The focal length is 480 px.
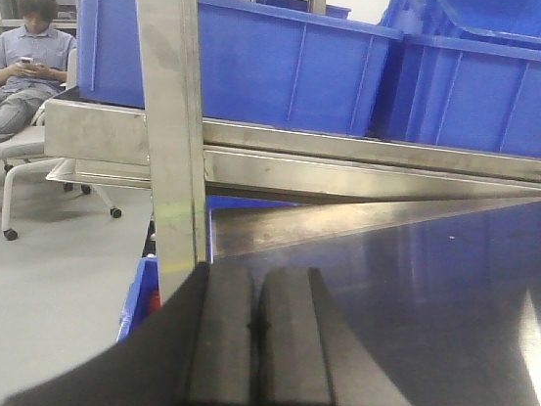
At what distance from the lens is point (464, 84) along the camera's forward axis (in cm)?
67.6

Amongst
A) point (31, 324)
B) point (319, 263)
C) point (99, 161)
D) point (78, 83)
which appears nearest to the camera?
point (319, 263)

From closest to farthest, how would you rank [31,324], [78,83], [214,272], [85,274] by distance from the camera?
[214,272]
[78,83]
[31,324]
[85,274]

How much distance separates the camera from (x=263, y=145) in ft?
2.032

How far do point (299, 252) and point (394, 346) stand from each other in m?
0.162

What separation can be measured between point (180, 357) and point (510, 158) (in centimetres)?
71.2

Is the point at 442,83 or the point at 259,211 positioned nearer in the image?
the point at 259,211

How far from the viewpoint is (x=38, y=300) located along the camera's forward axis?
1.708m

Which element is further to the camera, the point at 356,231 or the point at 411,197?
the point at 411,197

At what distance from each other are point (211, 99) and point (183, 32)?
0.185 metres

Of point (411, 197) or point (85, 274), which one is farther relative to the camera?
point (85, 274)

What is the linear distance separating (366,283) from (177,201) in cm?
25.6

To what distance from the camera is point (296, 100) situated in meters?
0.715

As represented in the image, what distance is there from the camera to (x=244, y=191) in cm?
60.8

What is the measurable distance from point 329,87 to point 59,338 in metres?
1.265

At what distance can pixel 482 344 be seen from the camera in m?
0.347

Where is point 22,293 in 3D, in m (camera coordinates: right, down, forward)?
(-0.901, 0.328, 1.751)

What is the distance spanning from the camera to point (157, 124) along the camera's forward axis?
21.36 inches

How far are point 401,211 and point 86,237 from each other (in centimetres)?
187.9

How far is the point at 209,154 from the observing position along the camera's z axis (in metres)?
0.576

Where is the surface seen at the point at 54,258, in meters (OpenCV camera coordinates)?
(-0.895, 0.231, 1.987)

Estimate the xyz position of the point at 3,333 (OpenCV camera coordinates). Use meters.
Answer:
(-0.852, 0.415, 1.538)

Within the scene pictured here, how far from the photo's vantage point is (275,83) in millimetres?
701
